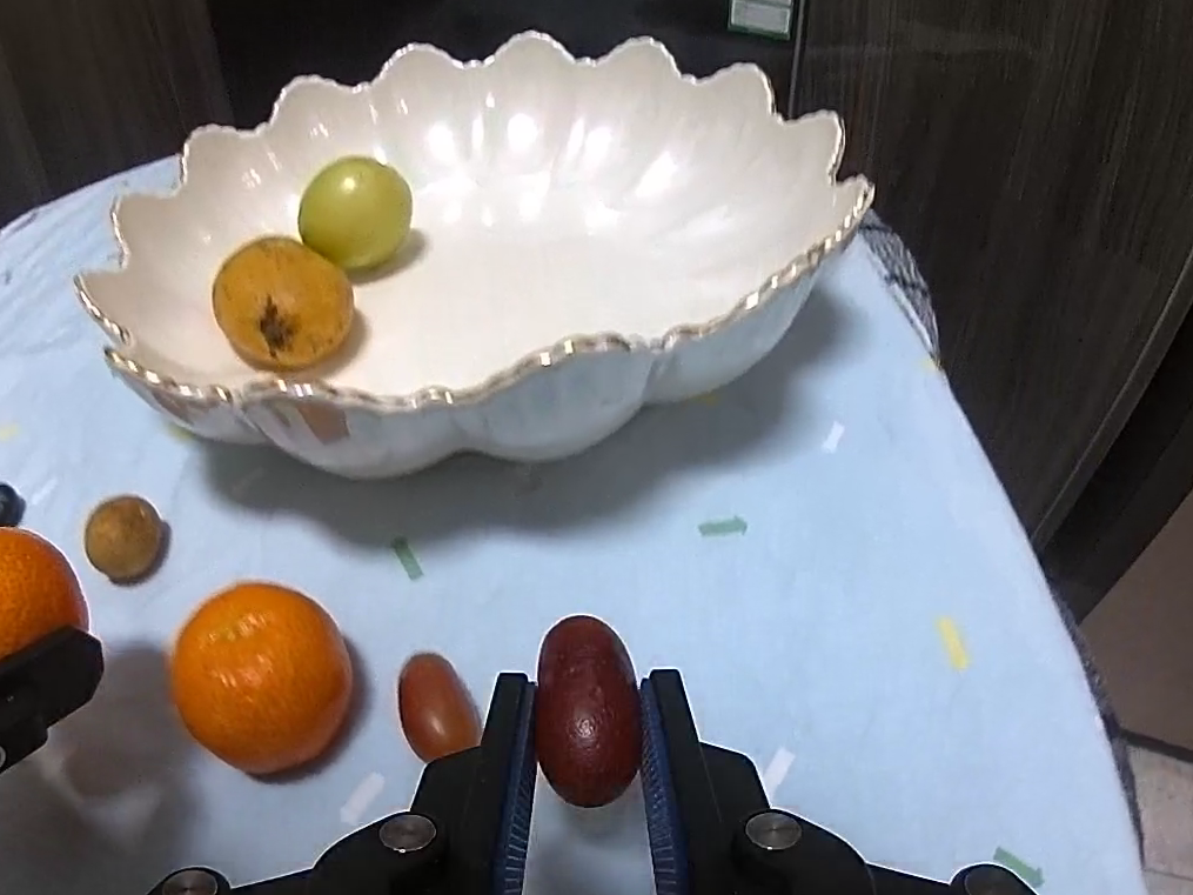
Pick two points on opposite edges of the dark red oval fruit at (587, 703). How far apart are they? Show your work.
Real span ~ 3.2 cm
Endpoints: (587, 616), (587, 806)
Span in pixels = 806 - 616 = 190 px
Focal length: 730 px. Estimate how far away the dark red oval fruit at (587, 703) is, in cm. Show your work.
Depth = focal length * real span / span in pixels = 730 * 3.2 / 190 = 12.3 cm
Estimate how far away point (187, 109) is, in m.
0.622
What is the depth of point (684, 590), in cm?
19.1
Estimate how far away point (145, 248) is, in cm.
23.3
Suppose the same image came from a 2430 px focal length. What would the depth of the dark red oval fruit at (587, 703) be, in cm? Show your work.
Depth = focal length * real span / span in pixels = 2430 * 3.2 / 190 = 40.9 cm
